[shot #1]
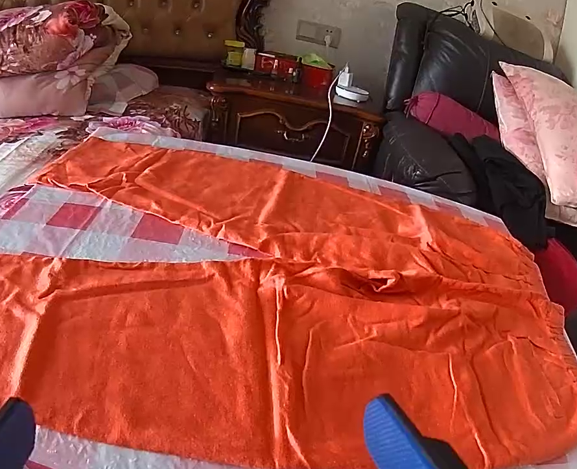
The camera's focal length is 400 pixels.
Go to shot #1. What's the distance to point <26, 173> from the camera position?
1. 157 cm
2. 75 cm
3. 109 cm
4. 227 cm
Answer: 2
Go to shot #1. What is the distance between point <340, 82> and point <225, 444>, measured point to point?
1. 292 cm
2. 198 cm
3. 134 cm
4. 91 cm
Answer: 3
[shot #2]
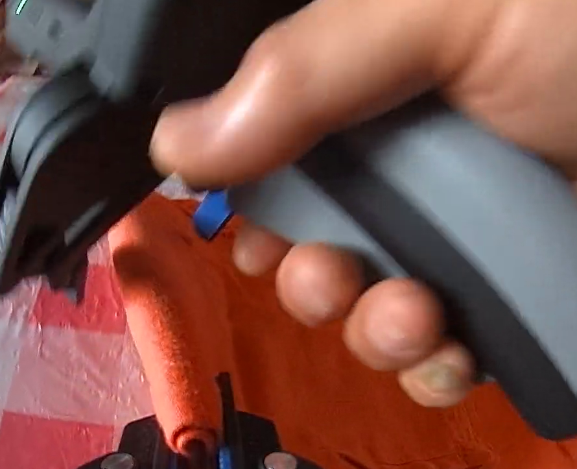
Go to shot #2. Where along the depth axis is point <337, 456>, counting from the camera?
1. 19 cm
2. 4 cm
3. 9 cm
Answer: 1
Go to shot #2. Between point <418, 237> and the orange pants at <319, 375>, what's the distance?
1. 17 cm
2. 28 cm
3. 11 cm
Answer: 1
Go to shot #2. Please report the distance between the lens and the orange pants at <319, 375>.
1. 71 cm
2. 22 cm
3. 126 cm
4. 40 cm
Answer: 2
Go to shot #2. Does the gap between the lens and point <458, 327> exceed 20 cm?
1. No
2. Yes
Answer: 1
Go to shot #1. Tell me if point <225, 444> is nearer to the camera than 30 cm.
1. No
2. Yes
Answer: 2
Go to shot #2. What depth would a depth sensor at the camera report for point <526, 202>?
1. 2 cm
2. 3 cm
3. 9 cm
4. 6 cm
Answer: 4
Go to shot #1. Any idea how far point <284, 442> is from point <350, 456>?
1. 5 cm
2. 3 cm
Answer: 1
